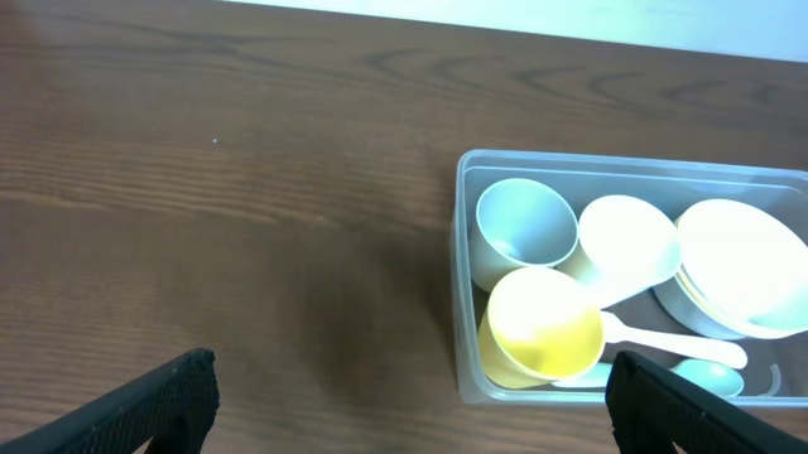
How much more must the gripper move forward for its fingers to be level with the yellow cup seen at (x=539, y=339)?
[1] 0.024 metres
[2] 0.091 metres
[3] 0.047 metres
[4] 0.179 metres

[4]

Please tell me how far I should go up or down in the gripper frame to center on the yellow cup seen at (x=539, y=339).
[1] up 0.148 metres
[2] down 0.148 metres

[2]

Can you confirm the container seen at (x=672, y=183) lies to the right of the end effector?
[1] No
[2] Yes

[2]

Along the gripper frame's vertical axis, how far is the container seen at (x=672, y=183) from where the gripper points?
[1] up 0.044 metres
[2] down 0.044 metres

[2]

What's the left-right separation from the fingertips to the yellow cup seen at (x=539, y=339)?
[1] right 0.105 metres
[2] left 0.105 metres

[1]

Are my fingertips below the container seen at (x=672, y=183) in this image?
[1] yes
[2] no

[1]

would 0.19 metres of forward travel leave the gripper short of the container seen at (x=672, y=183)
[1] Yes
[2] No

[1]

